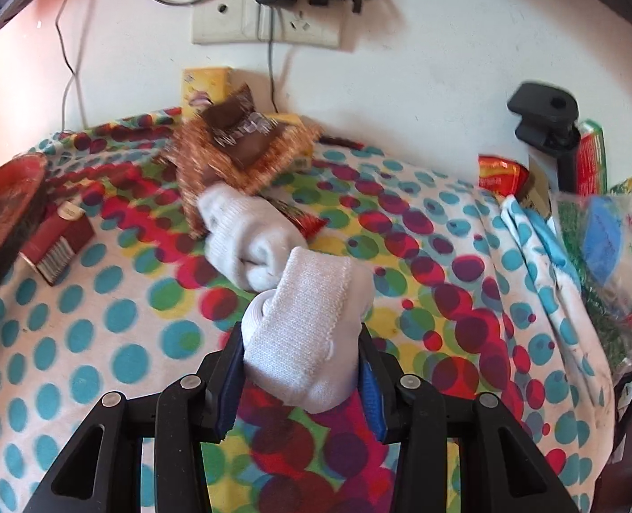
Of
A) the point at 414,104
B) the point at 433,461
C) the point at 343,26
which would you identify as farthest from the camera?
the point at 414,104

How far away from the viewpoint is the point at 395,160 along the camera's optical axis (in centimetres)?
29.6

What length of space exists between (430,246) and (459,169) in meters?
0.16

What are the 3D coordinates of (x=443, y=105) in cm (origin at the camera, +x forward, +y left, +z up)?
(24.3, -14.1, 16.4)

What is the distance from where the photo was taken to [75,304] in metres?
0.13

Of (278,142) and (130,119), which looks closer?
(278,142)

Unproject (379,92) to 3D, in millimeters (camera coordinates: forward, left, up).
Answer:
(251, -70, 175)

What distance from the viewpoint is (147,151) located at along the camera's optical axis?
0.850ft

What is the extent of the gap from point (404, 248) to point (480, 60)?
0.738ft

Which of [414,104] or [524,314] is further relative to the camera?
[414,104]

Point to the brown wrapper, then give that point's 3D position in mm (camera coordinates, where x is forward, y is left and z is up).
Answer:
[238, 135], at (187, 57, 92)

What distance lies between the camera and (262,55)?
0.24 m

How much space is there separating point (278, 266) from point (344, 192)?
0.13 m

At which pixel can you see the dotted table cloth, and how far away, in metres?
[77,336], 0.116 metres

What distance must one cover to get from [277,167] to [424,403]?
162 mm

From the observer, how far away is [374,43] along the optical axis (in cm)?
21.0

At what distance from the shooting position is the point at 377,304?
165 millimetres

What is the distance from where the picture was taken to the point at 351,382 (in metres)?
0.09

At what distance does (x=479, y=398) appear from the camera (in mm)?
66

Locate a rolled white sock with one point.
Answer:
[305, 336]
